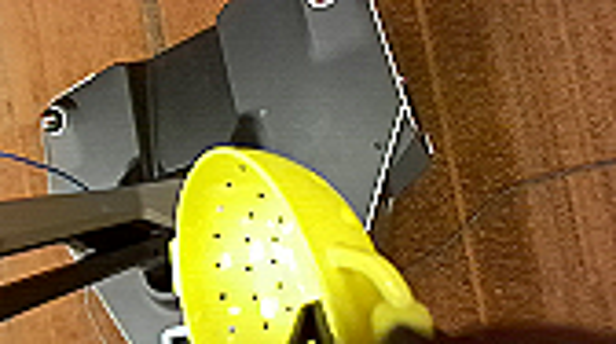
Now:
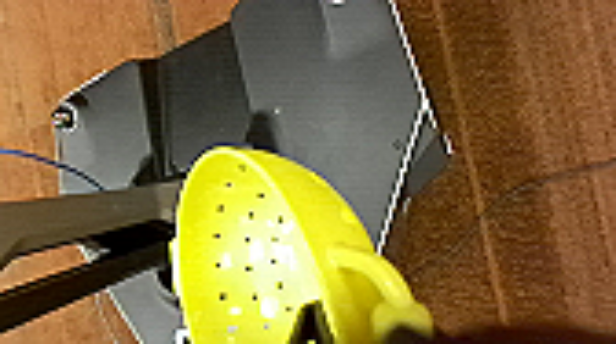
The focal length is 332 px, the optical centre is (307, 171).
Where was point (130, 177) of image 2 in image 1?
[119, 177]
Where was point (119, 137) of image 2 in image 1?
[104, 136]
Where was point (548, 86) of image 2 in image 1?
[526, 89]
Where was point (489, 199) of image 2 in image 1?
[469, 199]
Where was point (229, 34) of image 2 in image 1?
[215, 38]
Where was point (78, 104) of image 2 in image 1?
[67, 107]
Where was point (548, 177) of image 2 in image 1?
[525, 179]
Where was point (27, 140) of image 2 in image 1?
[16, 137]
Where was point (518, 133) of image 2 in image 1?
[497, 136]
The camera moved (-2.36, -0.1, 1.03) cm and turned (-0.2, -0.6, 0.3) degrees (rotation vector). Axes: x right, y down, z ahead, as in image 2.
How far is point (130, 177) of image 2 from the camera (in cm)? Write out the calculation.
Same point in image 1: (119, 177)
Lens distortion: small
With the camera's turn undone = (119, 177) rotated by (0.2, 0.6, -0.3) degrees = (124, 177)
Parallax in x = 124 - 130 = -6 px, too small to triangulate
Estimated depth ~ 54.6 cm
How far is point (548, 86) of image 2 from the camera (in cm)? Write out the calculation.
Same point in image 1: (526, 89)
Lens distortion: small
With the camera's turn undone = (526, 89) rotated by (0.2, 0.6, -0.3) degrees = (531, 86)
Parallax in x = 531 - 548 = -17 px
Pixels from centre = 531 - 307 = 224 px
Depth = (focal length * move right - pixels from centre * move ahead) / parallax = (332 * (-2.36) - 224 * 1.03) / (-17) = (-783.52 - 230.72) / (-17) = -1014.24 / (-17) = 59.7 cm
